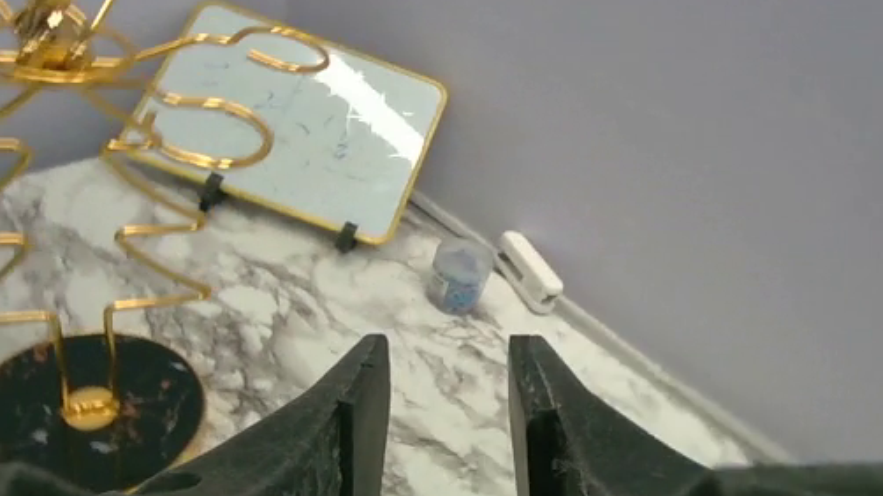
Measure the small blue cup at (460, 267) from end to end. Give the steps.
Actual size ≈ 7.7 cm
Edges: (444, 309), (471, 241)
Size in the image = √((471 − 444)² + (309 − 241)²) = 73 px
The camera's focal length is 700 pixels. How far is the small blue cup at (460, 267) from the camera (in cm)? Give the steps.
Distance = focal length × actual size / size in the image = 700 × 7.7 / 73 = 73.8 cm
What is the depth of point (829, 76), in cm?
55.8
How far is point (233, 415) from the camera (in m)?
0.534
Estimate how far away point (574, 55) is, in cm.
68.0
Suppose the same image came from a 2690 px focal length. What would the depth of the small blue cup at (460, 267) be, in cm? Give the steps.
Distance = focal length × actual size / size in the image = 2690 × 7.7 / 73 = 283.7 cm
